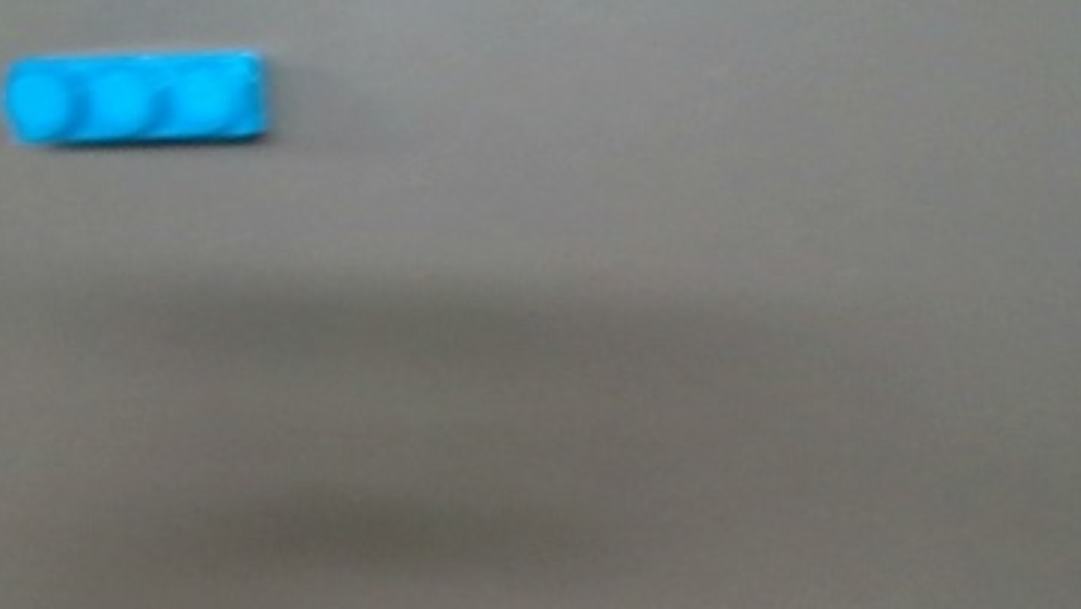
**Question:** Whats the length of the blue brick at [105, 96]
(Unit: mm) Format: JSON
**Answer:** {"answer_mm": 97}

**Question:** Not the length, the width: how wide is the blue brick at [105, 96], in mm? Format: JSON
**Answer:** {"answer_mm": 31}

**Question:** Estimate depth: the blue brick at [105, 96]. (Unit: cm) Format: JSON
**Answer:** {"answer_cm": 43.3}

